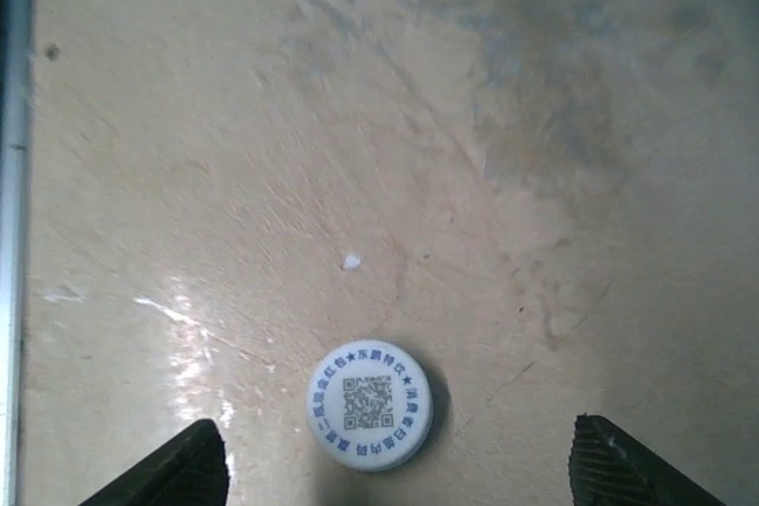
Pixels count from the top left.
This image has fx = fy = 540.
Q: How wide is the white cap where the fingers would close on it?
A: My estimate is 2.9 cm.
